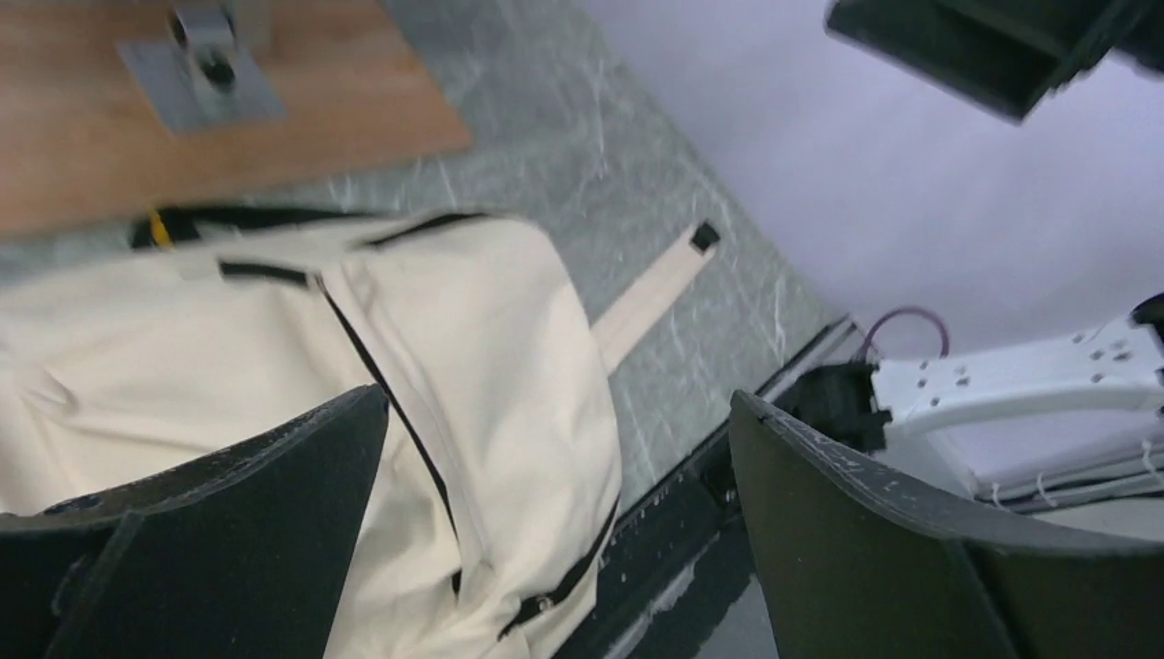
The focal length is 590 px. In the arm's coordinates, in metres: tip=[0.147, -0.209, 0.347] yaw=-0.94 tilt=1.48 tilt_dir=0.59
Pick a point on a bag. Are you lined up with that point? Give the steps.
Bag: at (176, 349)
Going straight down, the gripper lands at: (377, 570)
Error right in the image ≈ -0.127 m
Error up in the image ≈ 0.093 m
Image right, in the arm's axes = (cos(yaw), sin(yaw)) = (cos(-0.94), sin(-0.94)) = (0.590, -0.808)
Image up, in the arm's axes = (-sin(yaw), cos(yaw)) = (0.808, 0.590)
Move = error right × image right + error up × image up = -0.127 × (0.590, -0.808) + 0.093 × (0.808, 0.590) = (0.000, 0.157) m
New position = tip + move = (0.147, -0.209) + (0.000, 0.157) = (0.147, -0.052) m
Length of the move = √(0.000² + 0.157²) = 0.157 m
Lined up (within 0.02 m)? 0.157 ≥ 0.02, so no
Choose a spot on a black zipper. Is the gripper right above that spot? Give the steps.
Black zipper: at (536, 604)
Going straight down, the gripper lands at: (377, 570)
Error right in the image ≈ 0.115 m
Error up in the image ≈ -0.001 m
Image right, in the arm's axes = (cos(yaw), sin(yaw)) = (cos(-0.94), sin(-0.94)) = (0.590, -0.808)
Image up, in the arm's axes = (-sin(yaw), cos(yaw)) = (0.808, 0.590)
Move = error right × image right + error up × image up = 0.115 × (0.590, -0.808) + (-0.001) × (0.808, 0.590) = (0.067, -0.094) m
New position = tip + move = (0.147, -0.209) + (0.067, -0.094) = (0.214, -0.303) m
Length of the move = √(0.067² + (-0.094)²) = 0.115 m
Lined up (within 0.02 m)? 0.115 ≥ 0.02, so no
